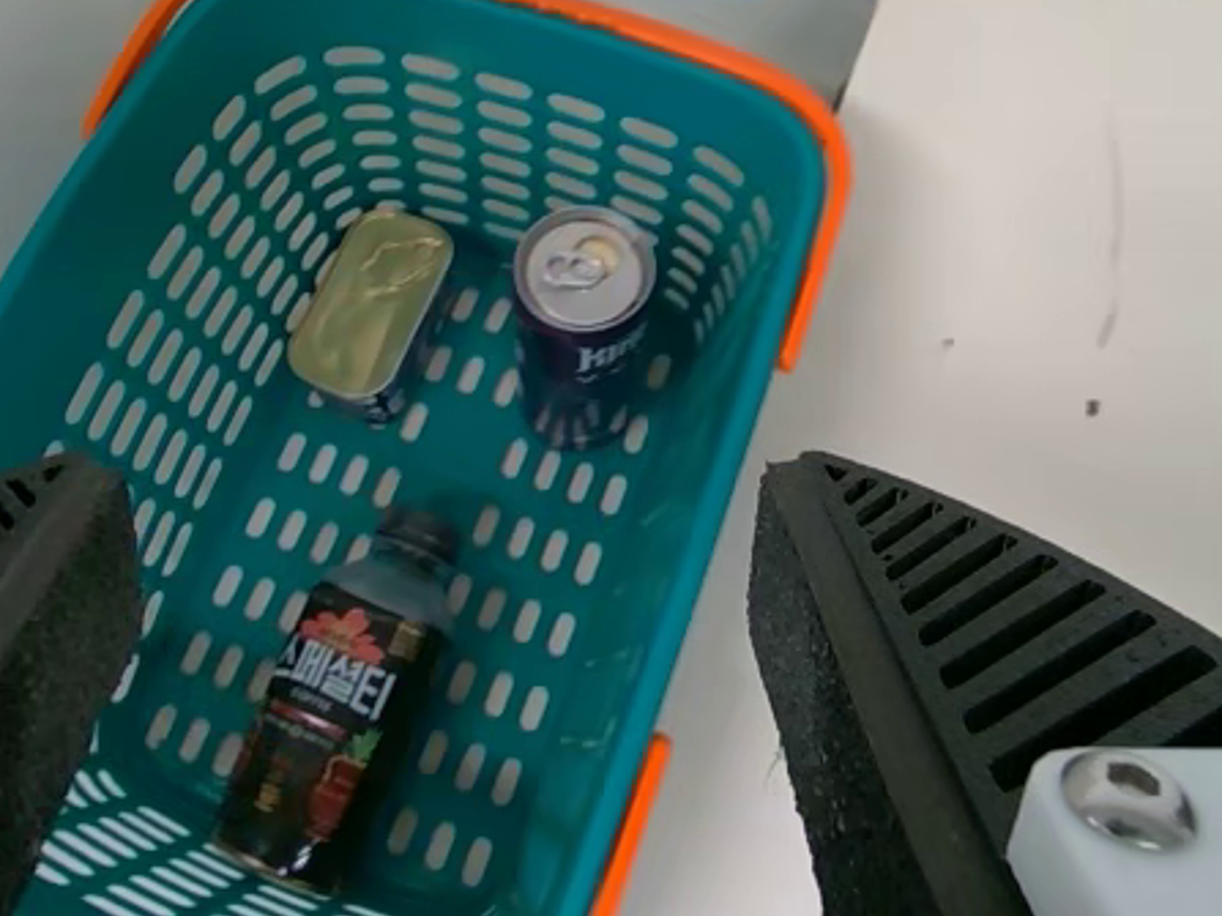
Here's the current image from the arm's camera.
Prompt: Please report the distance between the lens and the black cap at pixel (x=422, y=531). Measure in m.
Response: 0.485 m

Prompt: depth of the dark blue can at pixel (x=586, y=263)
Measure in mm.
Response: 420 mm

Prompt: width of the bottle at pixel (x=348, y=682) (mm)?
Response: 63 mm

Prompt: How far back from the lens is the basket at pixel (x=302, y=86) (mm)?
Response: 487 mm

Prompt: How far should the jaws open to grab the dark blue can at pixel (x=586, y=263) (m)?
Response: 0.047 m

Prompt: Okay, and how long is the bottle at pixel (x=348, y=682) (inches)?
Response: 6.3 in

